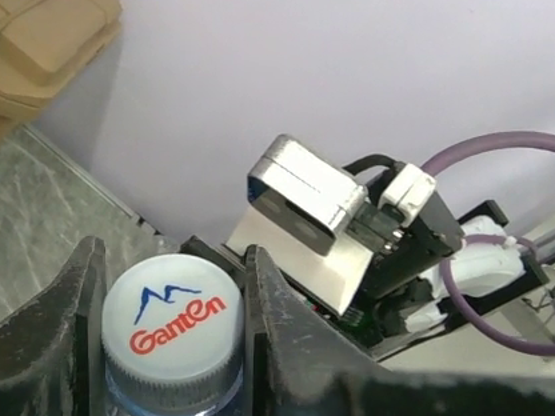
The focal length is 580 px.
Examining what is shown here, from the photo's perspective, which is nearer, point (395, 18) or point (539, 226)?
point (395, 18)

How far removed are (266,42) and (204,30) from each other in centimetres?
7.5

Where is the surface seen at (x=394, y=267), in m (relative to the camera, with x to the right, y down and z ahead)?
(0.059, 0.030, 0.304)

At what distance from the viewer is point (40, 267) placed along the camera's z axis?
60.6 centimetres

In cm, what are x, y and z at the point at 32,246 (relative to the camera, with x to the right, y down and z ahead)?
(-27.1, 4.3, 61.3)

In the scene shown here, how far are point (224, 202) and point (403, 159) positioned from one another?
9.62 inches

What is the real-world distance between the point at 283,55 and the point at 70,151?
332 millimetres

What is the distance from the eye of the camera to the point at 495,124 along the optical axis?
0.711 metres

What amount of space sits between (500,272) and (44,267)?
455 mm

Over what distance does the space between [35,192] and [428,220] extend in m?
0.520

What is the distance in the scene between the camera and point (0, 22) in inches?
17.46

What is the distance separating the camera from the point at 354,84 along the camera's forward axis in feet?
2.279

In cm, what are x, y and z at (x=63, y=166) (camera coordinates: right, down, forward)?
(-27.9, -5.4, 72.3)

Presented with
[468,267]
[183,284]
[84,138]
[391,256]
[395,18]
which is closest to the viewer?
[183,284]

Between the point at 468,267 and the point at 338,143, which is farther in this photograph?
the point at 338,143

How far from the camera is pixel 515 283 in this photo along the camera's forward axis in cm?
55.8

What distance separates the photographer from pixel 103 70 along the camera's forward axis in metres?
0.714

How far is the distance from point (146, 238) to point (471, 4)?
19.48 inches

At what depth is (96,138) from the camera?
769mm

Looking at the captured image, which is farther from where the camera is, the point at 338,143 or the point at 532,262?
the point at 338,143

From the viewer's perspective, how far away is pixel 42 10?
0.496m

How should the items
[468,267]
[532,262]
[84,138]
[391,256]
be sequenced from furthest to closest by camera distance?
[84,138], [532,262], [468,267], [391,256]

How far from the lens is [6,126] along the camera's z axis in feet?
1.617
